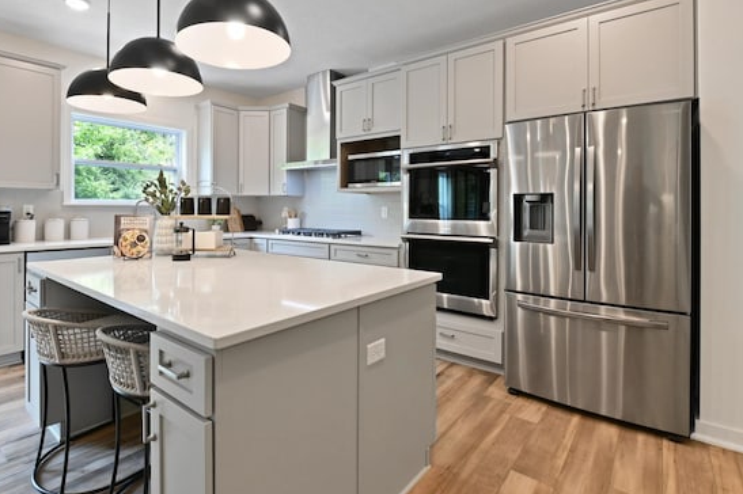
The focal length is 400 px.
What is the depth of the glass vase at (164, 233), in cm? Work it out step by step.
Edge pixels: (165, 215), (161, 255)
Actual span ≈ 25.1 cm
Span in pixels = sqrt((165 - 161)^2 + (255 - 215)^2) = 40 px
Depth = focal length * actual span / span in pixels = 400 * 25.1 / 40 = 251.0 cm
